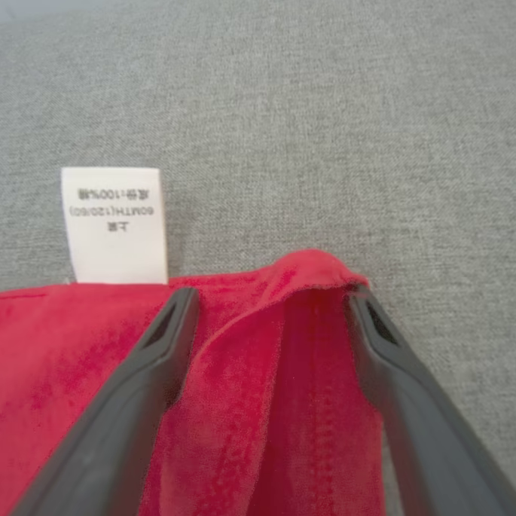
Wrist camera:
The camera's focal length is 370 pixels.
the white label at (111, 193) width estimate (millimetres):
27
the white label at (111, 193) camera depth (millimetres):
100
